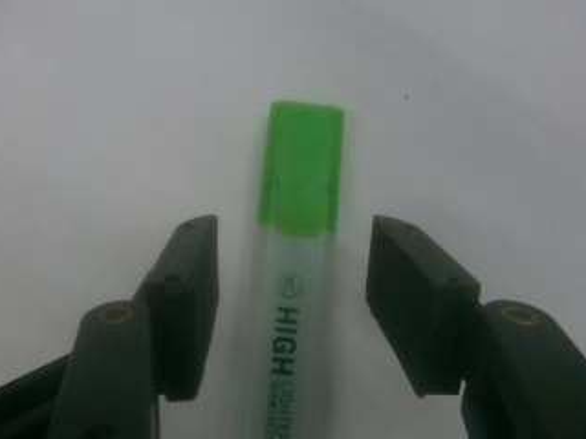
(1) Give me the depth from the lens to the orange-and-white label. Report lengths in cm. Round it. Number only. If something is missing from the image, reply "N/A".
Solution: N/A
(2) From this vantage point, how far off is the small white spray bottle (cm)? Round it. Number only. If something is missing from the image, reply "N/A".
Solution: N/A
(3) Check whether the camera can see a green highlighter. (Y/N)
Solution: Y.
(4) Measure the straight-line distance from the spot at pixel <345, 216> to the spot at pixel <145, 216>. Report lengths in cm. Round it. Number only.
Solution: 7
